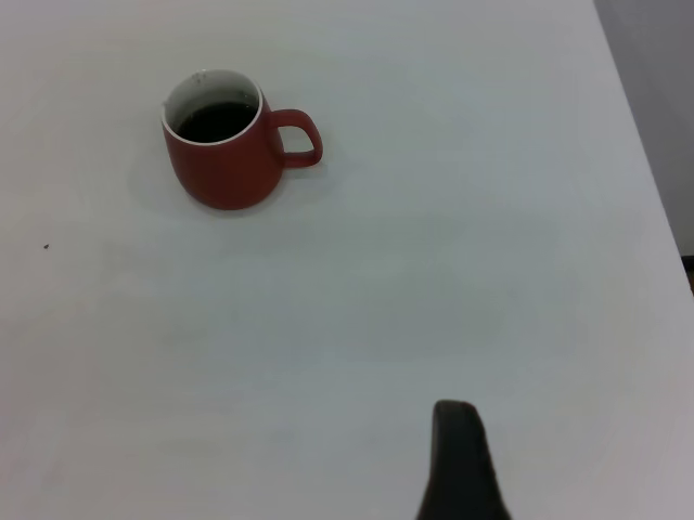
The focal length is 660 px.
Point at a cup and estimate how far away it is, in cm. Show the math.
Position in the image: (226, 163)
Opposite edges: (193, 74), (272, 190)
Size in the image = √((272 − 193)² + (190 − 74)²) = 140 px
True size ≈ 11.6 cm
Depth = focal length × true size ÷ size in the image = 660 × 11.6 ÷ 140 = 54.7 cm
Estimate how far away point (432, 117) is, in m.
0.629
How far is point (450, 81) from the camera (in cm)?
65.2
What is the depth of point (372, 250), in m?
0.556
